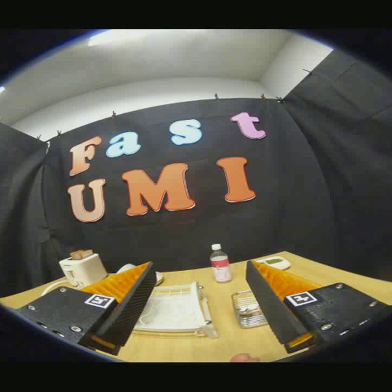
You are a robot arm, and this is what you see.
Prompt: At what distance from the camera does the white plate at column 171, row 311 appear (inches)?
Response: I'd say 14.7 inches.

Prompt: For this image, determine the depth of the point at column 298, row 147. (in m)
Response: 0.856 metres.

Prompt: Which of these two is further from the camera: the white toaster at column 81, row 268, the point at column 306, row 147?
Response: I'd go with the point at column 306, row 147.

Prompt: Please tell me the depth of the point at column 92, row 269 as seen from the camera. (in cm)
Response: Roughly 60.1 centimetres from the viewpoint.

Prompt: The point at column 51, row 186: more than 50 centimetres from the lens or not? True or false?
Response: True

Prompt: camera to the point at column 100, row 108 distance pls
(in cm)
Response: The point at column 100, row 108 sits about 110.0 centimetres away.

